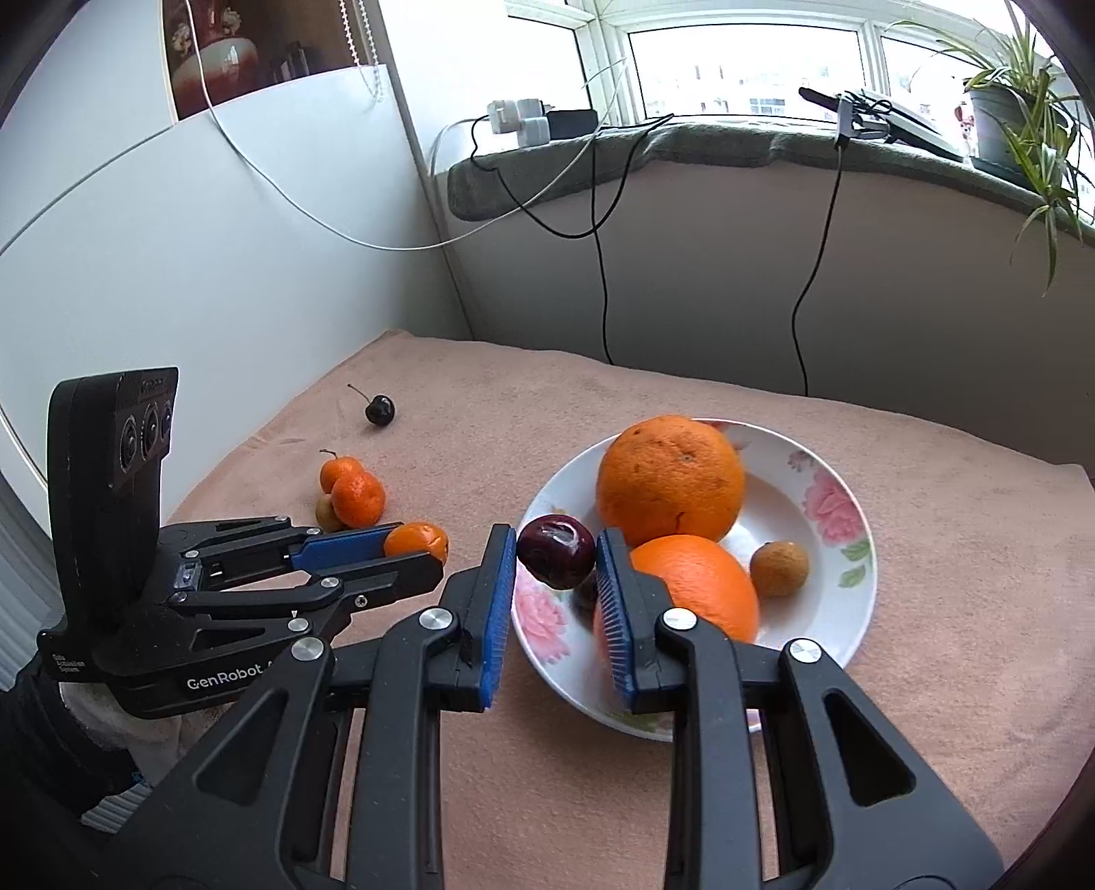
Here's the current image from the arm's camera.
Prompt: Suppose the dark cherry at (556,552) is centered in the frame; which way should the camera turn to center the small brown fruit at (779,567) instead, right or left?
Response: right

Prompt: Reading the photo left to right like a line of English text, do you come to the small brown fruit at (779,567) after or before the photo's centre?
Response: after

